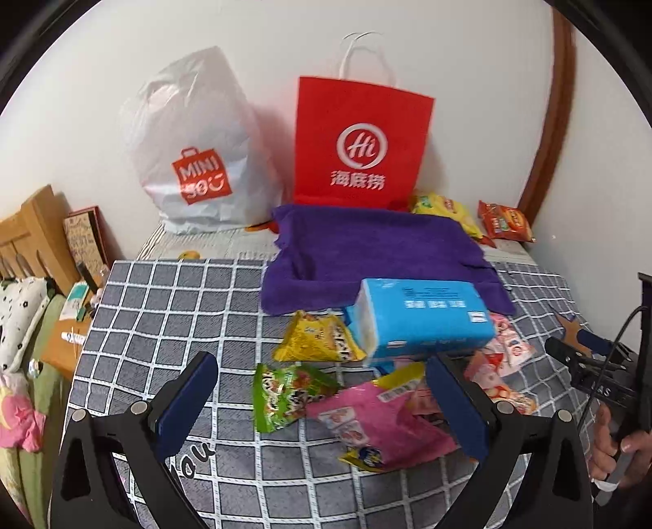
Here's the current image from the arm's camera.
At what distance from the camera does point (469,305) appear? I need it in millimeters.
It's roughly 259 millimeters from the lens.
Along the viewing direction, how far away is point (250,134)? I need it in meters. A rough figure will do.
The camera is 0.32 meters from point (250,134).
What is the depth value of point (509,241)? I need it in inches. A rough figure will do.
21 inches, roughly.
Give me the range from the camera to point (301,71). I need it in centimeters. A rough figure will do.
About 36 centimeters.
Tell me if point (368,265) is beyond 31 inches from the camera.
no
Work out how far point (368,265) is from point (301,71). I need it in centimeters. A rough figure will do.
40 centimeters or so.
